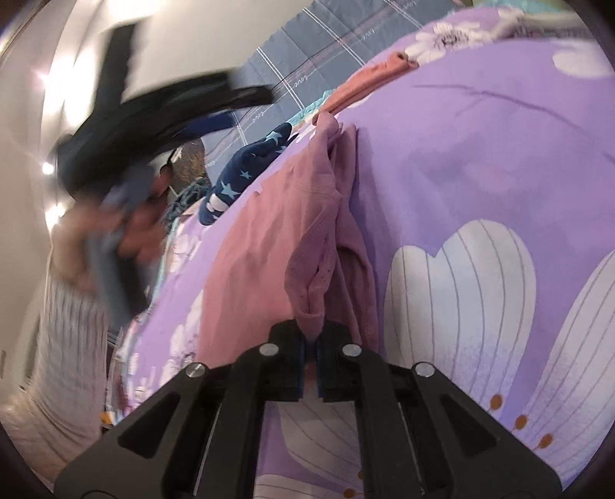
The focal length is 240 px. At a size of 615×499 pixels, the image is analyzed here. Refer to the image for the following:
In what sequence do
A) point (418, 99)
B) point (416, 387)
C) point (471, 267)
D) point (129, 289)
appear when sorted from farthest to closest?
point (418, 99), point (129, 289), point (471, 267), point (416, 387)

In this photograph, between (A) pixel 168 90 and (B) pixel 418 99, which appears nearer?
(A) pixel 168 90

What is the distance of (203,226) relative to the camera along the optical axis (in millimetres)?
777

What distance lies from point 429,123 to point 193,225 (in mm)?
883

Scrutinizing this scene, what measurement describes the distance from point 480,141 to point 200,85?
168mm

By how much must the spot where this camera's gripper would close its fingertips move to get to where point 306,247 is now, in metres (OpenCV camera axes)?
(-0.002, -0.035, 0.001)

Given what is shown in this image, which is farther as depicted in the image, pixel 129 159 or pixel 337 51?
pixel 337 51

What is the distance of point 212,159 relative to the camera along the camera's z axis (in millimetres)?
1085

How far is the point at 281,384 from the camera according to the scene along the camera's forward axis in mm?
69

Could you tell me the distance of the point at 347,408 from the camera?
0.324 feet

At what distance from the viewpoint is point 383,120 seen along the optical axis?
8.14 inches

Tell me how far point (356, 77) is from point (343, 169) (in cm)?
42.0

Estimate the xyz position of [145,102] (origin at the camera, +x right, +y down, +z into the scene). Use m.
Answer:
(-0.085, -0.074, 0.085)

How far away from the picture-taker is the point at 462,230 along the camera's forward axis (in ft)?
0.33

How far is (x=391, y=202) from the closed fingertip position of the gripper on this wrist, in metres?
0.09

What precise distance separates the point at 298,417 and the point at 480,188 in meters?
0.16

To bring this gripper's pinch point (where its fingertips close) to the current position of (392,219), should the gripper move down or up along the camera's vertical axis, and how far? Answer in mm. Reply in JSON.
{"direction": "up", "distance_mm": 52}

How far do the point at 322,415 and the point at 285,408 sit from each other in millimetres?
29

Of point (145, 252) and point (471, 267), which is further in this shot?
point (145, 252)

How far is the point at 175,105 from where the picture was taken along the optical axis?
0.321 ft

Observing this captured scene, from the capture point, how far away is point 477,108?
11.5 centimetres

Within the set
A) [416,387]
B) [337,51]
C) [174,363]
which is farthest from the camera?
[337,51]

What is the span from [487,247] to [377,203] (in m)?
0.09

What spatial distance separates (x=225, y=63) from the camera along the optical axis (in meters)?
0.98

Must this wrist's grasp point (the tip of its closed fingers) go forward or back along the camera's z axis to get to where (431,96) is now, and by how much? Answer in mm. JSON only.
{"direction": "forward", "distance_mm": 38}

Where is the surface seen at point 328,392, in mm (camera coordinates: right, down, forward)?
(7, 49, 67)

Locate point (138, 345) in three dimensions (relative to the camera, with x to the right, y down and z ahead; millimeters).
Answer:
(-542, 323, 562)
